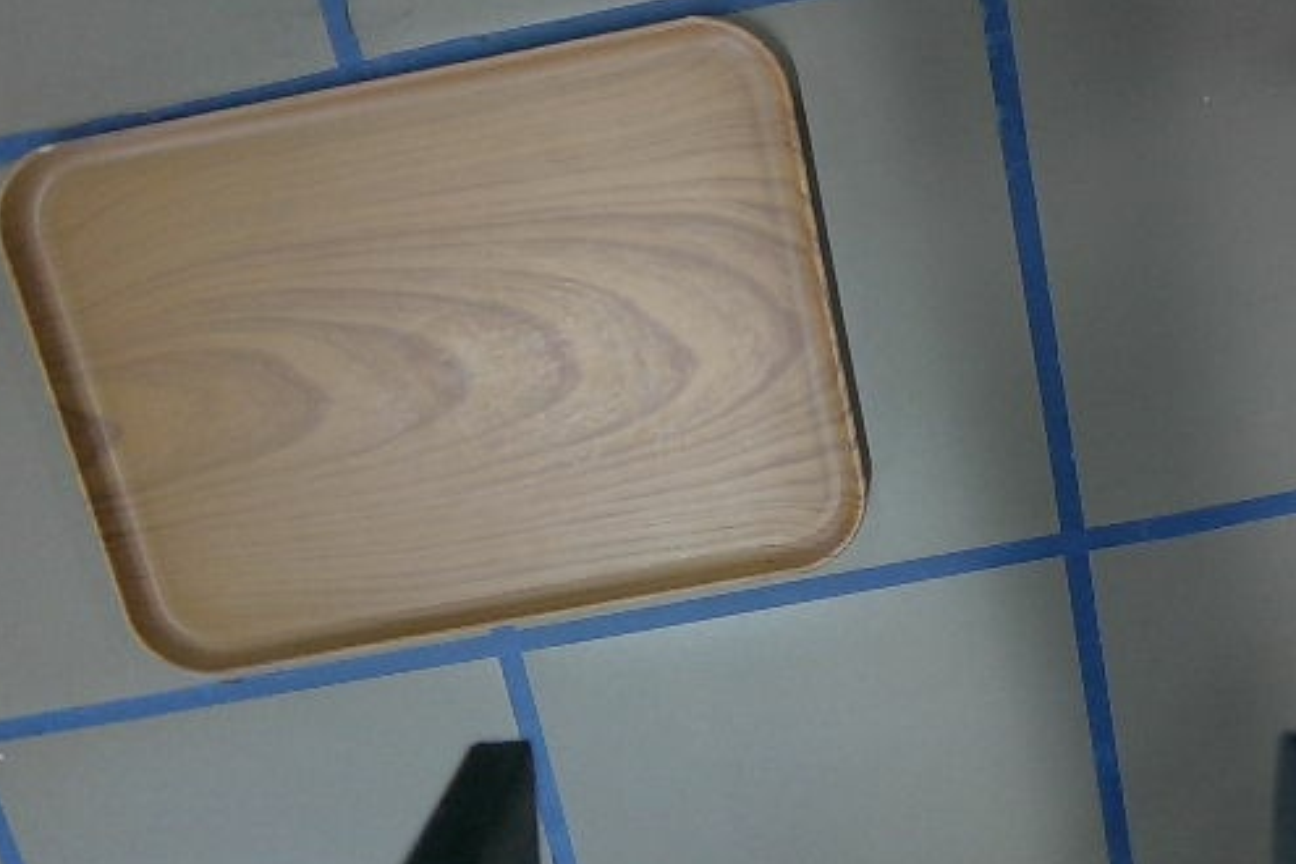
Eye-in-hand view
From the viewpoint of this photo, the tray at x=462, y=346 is 18.9 in away.
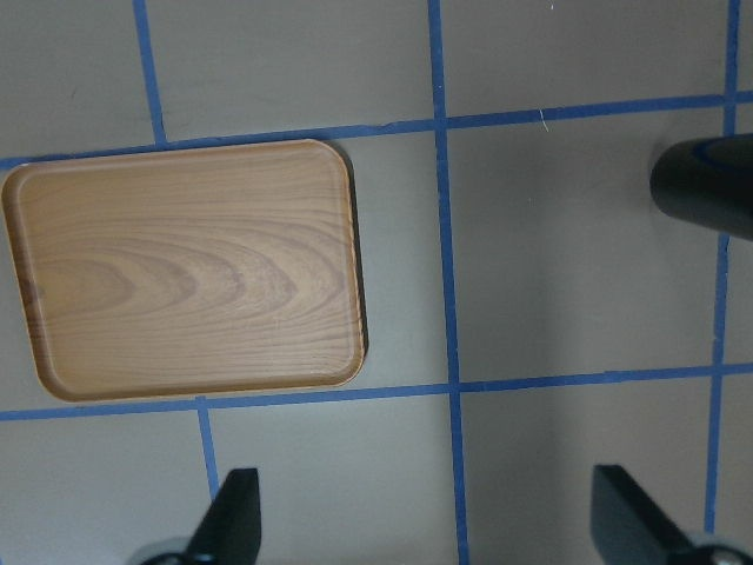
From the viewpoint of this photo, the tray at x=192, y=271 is 19.4 in away.
